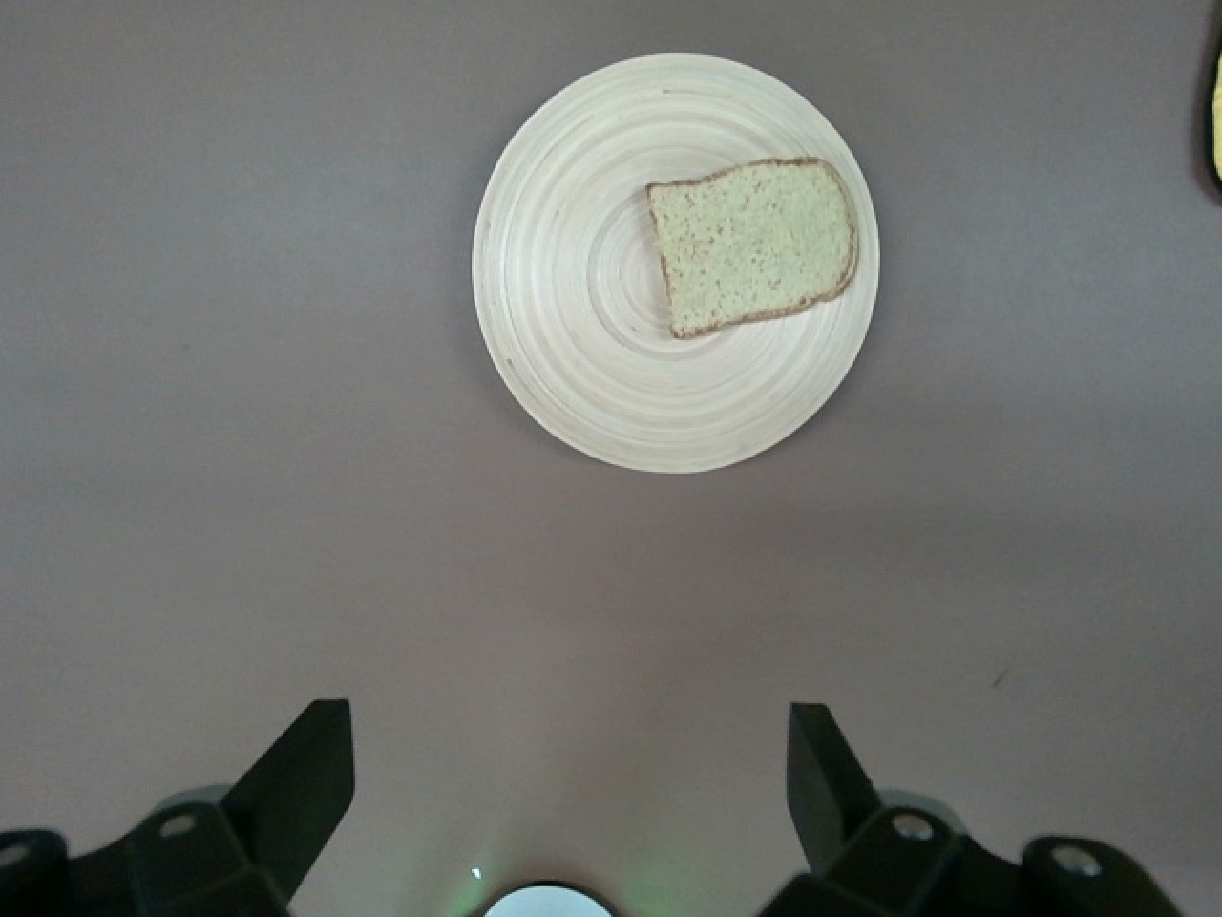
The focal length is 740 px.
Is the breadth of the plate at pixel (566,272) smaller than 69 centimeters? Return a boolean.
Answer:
true
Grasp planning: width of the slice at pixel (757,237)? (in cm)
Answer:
about 14.1 centimeters
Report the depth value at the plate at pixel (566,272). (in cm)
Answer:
about 57.9 centimeters
